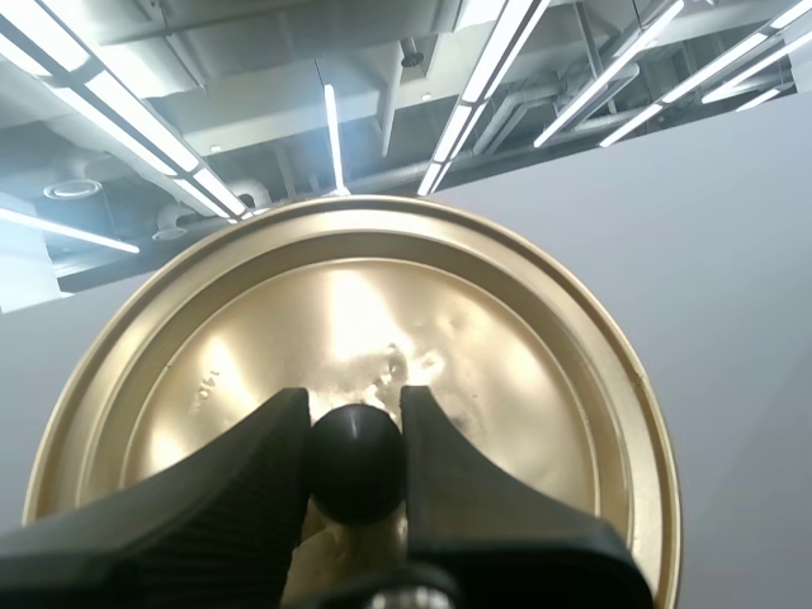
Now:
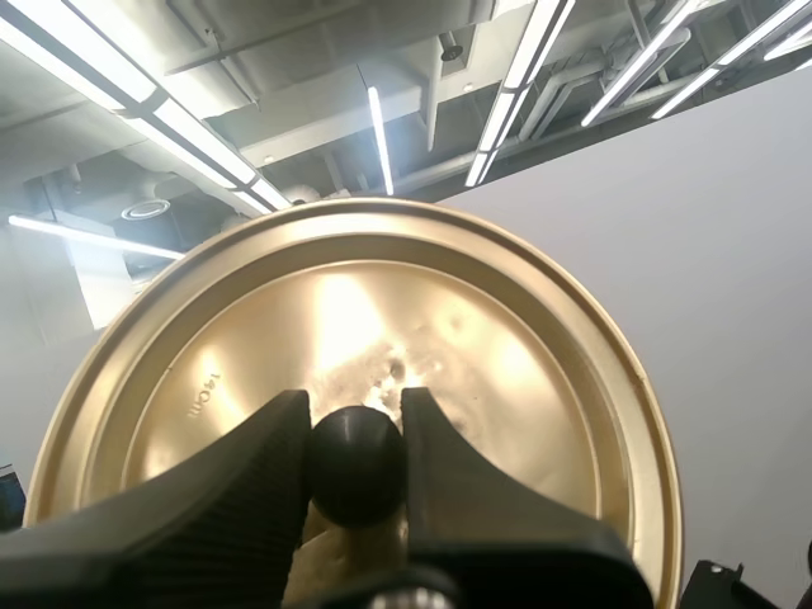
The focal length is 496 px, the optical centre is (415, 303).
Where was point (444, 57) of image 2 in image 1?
[404, 63]
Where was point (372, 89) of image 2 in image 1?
[328, 87]
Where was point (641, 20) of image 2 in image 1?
[595, 51]
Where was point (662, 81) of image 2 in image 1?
[611, 112]
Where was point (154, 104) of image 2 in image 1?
[86, 75]
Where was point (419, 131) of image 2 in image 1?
[374, 135]
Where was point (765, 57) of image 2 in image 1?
[703, 100]
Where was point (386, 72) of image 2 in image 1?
[344, 72]
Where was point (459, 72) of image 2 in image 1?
[419, 81]
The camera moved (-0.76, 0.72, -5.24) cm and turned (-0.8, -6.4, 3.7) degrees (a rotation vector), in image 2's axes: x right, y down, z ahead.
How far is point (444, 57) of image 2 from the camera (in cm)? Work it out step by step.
In image 1: (404, 63)
Lens distortion: small
Corrected for the turn = (404, 63) rotated by (0.8, 6.4, -3.7) degrees = (444, 53)
Parallax in y = 53 - 57 = -4 px, too small to triangulate
Depth by eye ~ 303.2 cm
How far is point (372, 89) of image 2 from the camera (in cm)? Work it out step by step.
In image 1: (328, 87)
Lens distortion: small
Corrected for the turn = (328, 87) rotated by (0.8, 6.4, -3.7) degrees = (370, 86)
Parallax in y = 86 - 89 = -3 px, too small to triangulate
Depth by eye ~ 316.3 cm
